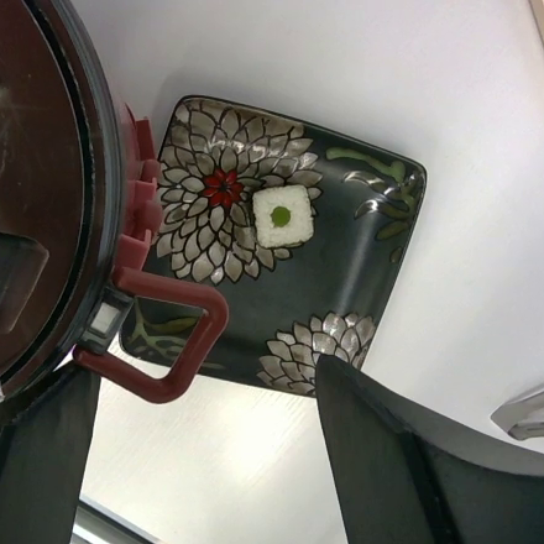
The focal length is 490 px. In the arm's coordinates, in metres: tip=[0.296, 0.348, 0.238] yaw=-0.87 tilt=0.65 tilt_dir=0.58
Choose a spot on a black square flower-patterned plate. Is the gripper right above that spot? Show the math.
Black square flower-patterned plate: at (309, 299)
Spot straight below the gripper: (182, 262)
Offset right in the image ≈ 0.099 m
Offset up in the image ≈ -0.032 m
Image right, in the arm's axes = (cos(yaw), sin(yaw)) = (cos(-0.87), sin(-0.87)) = (0.645, -0.764)
Image up, in the arm's axes = (-sin(yaw), cos(yaw)) = (0.764, 0.645)
Move = offset right × image right + offset up × image up = 0.099 × (0.645, -0.764) + (-0.032) × (0.764, 0.645) = (0.039, -0.096) m
Goal = tip + move = (0.296, 0.348) + (0.039, -0.096) = (0.335, 0.252) m
Length of the move = √(0.039² + (-0.096)²) = 0.104 m
Lined up (within 0.02 m)? 0.104 ≥ 0.02, so no
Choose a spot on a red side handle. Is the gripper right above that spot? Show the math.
Red side handle: at (130, 281)
Spot straight below the gripper: (182, 262)
Offset right in the image ≈ -0.022 m
Offset up in the image ≈ 0.029 m (as if seen from straight overhead; perspective puts the point's pixel below the landing spot)
Image right, in the arm's axes = (cos(yaw), sin(yaw)) = (cos(-0.87), sin(-0.87)) = (0.645, -0.764)
Image up, in the arm's axes = (-sin(yaw), cos(yaw)) = (0.764, 0.645)
Move = offset right × image right + offset up × image up = -0.022 × (0.645, -0.764) + 0.029 × (0.764, 0.645) = (0.008, 0.036) m
Goal = tip + move = (0.296, 0.348) + (0.008, 0.036) = (0.304, 0.384) m
Length of the move = √(0.008² + 0.036²) = 0.037 m
Lined up (within 0.02 m)? 0.037 ≥ 0.02, so no
